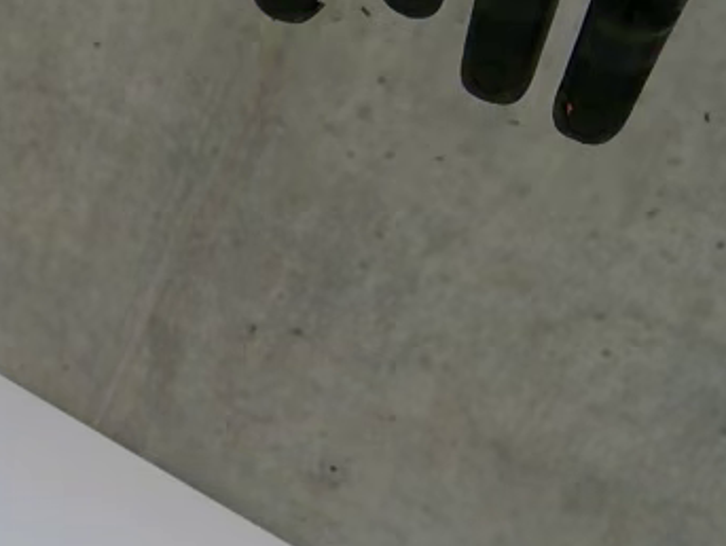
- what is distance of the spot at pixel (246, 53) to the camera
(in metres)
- 0.692 m
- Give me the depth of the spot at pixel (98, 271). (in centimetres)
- 72.7 cm
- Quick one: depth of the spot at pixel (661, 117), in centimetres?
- 63.8 cm
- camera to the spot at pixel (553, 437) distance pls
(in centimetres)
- 66.3 cm
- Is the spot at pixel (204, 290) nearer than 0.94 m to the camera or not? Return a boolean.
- true
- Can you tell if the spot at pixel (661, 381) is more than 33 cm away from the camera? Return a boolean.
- true
